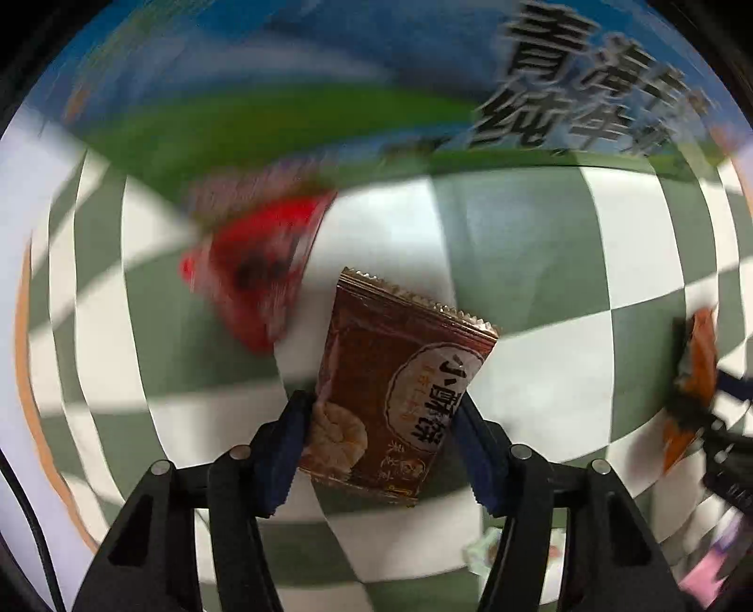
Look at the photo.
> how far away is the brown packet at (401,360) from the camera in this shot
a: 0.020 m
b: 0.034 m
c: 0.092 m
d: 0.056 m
c
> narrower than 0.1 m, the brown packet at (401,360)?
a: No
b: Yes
b
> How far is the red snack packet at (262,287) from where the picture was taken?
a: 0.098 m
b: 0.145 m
a
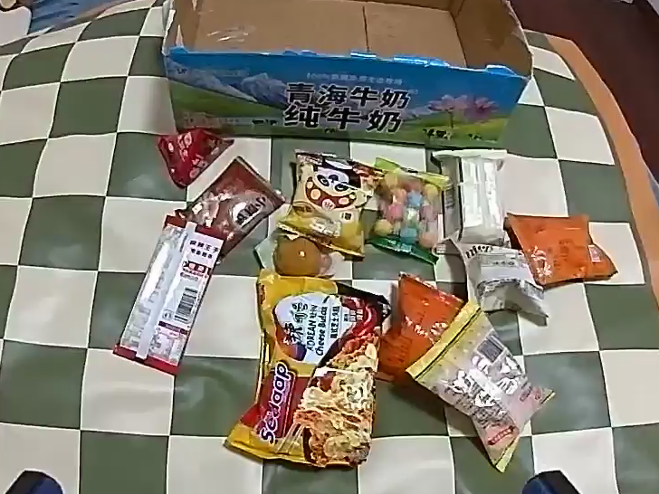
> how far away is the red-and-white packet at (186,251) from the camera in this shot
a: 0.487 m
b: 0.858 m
a
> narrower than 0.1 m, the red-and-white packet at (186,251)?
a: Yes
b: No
a
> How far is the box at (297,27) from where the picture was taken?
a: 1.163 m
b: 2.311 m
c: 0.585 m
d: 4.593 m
c
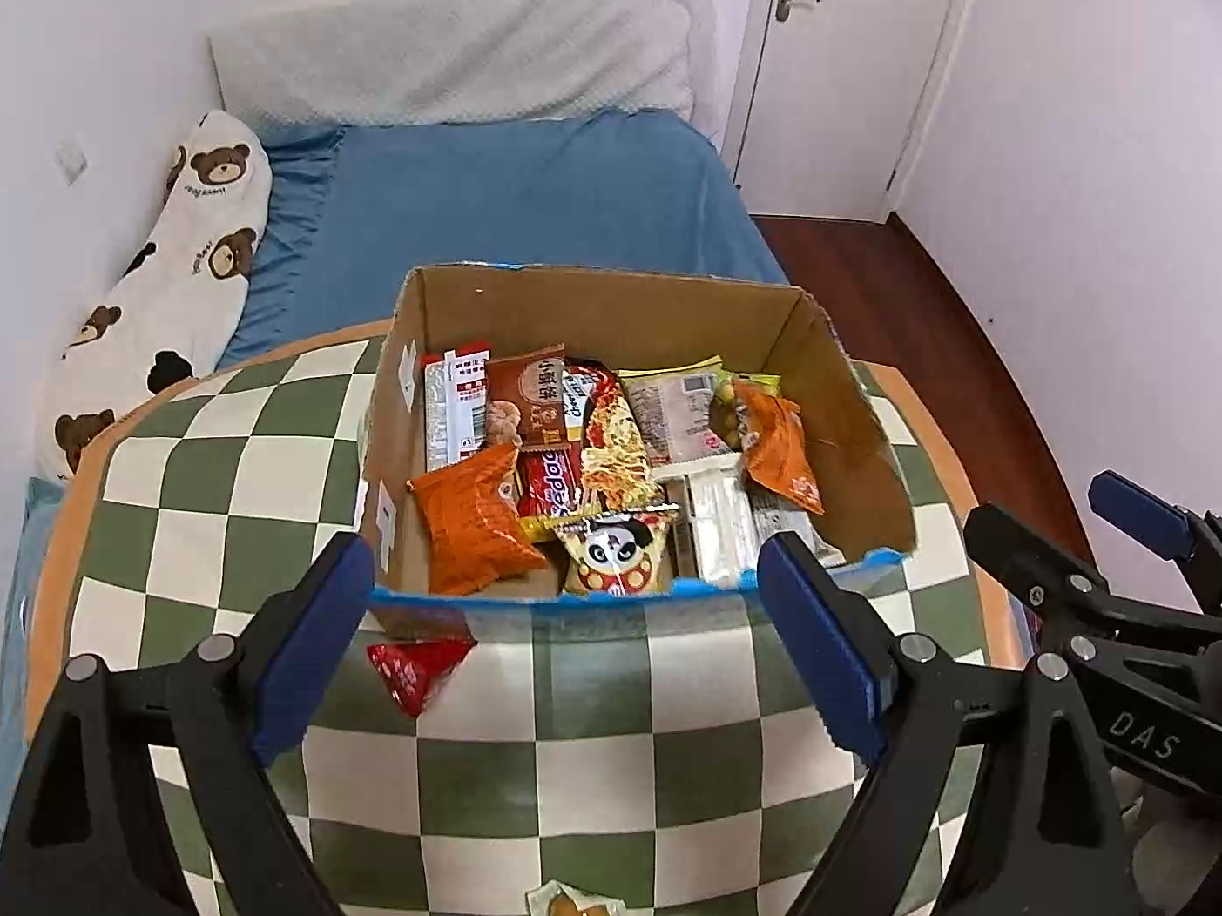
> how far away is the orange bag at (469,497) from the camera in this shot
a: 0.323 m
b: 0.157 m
a
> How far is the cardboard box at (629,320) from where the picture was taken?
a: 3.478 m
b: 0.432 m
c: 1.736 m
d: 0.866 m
b
